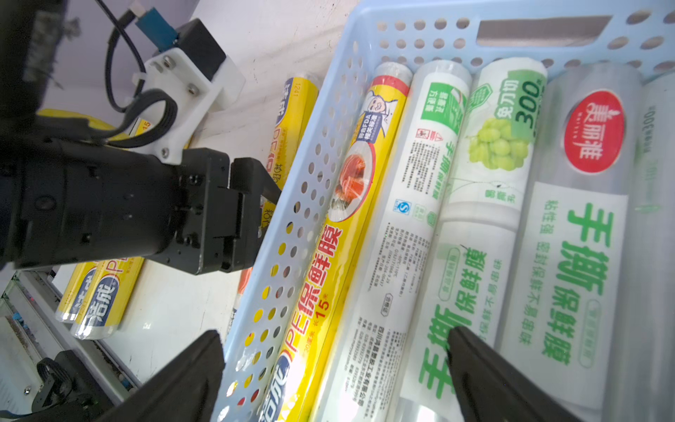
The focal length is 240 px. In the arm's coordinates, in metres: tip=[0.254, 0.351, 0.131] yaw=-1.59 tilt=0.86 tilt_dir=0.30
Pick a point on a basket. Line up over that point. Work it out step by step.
Basket: at (365, 22)
Going straight down, the gripper lands at: (369, 324)
Gap right in the picture ≈ 0.013 m
Gap up in the picture ≈ 0.211 m
Picture right, in the arm's axes = (cos(yaw), sin(yaw)) = (cos(-1.59), sin(-1.59)) = (-0.019, -1.000)
Picture up, in the arm's axes = (-sin(yaw), cos(yaw)) = (1.000, -0.019)
Move = gap right · picture right + gap up · picture up = 0.013 · (-0.019, -1.000) + 0.211 · (1.000, -0.019) = (0.211, -0.017) m
Target = tip + move = (0.254, 0.351) + (0.211, -0.017) = (0.465, 0.334) m
Distance to move = √(0.211² + (-0.017)²) = 0.212 m
Lined up already (within 0.02 m)? 0.212 ≥ 0.02, so no
